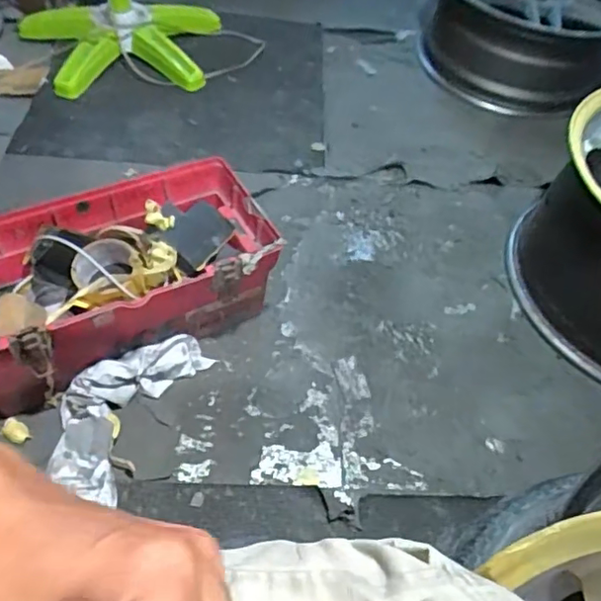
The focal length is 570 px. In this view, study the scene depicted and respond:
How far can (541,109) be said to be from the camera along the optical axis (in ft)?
4.164

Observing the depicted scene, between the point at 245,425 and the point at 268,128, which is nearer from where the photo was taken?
the point at 245,425

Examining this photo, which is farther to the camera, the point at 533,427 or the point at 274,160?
the point at 274,160

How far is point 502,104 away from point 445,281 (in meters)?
0.555

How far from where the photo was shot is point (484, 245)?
1.027m

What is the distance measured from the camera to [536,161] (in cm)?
111.6

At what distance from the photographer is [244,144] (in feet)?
3.780

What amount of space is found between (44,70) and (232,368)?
86.4 centimetres

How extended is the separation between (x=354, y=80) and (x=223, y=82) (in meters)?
0.302

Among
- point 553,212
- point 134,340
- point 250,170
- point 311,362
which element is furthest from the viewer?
point 250,170

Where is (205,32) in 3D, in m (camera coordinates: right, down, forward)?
(-0.234, -0.657, 1.400)

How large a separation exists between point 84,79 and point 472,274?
0.907m

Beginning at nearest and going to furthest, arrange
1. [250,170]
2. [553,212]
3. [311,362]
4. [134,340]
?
[134,340]
[311,362]
[553,212]
[250,170]

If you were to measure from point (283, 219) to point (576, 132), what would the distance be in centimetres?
48.7

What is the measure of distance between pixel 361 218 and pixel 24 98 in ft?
2.510

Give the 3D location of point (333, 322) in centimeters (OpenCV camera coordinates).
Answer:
(5.2, 3.5, 88.7)

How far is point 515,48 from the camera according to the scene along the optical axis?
1199 mm

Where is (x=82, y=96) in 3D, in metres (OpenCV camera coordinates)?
(-0.451, -0.422, 1.182)

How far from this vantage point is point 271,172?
1108 millimetres

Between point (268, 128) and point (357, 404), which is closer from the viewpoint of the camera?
point (357, 404)

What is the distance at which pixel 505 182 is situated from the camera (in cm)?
112.9

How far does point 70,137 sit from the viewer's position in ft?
3.644

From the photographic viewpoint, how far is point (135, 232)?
0.824 metres
